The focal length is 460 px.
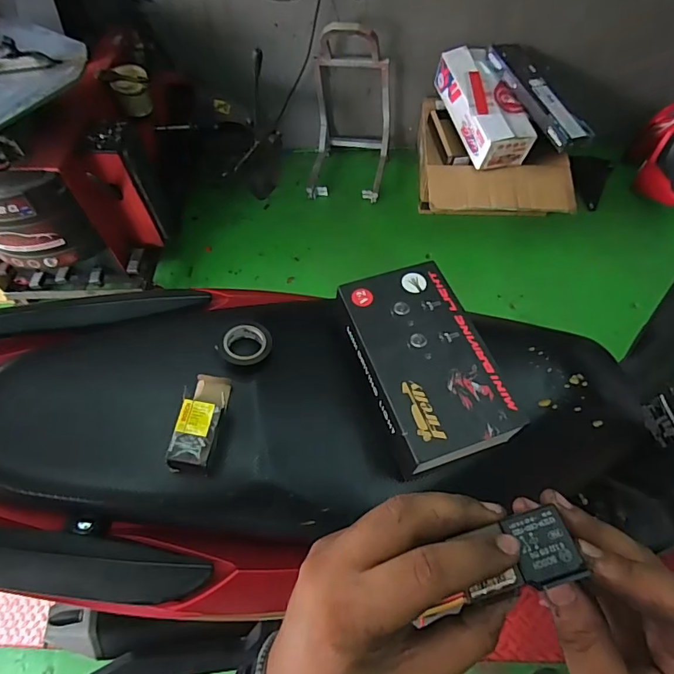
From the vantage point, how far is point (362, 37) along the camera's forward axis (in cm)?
174.1

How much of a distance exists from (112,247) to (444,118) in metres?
1.40

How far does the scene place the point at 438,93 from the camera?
194.6cm

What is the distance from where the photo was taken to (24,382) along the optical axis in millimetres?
530

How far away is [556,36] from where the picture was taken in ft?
6.82

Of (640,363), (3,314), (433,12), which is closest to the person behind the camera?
(3,314)

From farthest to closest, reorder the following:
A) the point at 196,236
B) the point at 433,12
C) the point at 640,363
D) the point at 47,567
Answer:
1. the point at 196,236
2. the point at 433,12
3. the point at 640,363
4. the point at 47,567

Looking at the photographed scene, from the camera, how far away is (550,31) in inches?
81.37

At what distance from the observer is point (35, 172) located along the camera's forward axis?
132.9 centimetres

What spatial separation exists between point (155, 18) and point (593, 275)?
2.05 metres

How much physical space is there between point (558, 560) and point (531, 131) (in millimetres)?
1799

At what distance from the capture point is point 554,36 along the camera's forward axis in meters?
2.08

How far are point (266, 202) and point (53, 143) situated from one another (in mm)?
941

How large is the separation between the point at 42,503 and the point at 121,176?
1.32m

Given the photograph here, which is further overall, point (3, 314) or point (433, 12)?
point (433, 12)

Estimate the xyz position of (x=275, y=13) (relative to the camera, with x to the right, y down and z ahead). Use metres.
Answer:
(-0.246, -1.289, 1.842)

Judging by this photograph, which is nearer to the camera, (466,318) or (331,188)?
(466,318)

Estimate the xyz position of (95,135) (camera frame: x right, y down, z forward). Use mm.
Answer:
(-774, -647, 1482)

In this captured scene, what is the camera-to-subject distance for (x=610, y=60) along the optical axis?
205.3cm

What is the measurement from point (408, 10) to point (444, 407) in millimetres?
1825

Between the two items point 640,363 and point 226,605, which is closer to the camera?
point 226,605

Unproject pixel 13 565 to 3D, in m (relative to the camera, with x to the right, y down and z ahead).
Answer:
(-0.287, 0.203, 0.411)

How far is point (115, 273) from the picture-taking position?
1744mm
